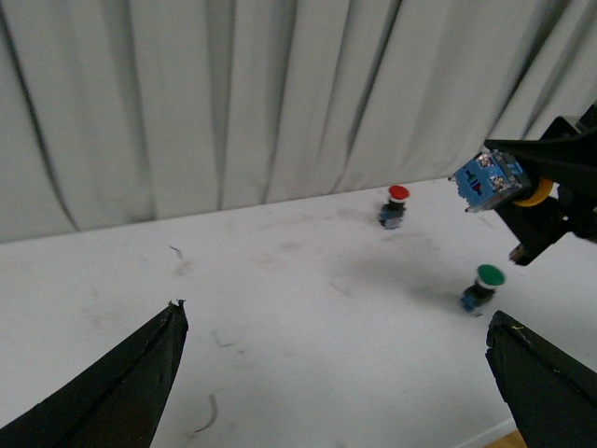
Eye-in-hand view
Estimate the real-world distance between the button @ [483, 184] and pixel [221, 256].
roughly 433 mm

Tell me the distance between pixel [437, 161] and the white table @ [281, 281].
roughly 458 mm

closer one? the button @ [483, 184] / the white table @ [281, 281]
the button

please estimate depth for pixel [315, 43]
roughly 503 mm

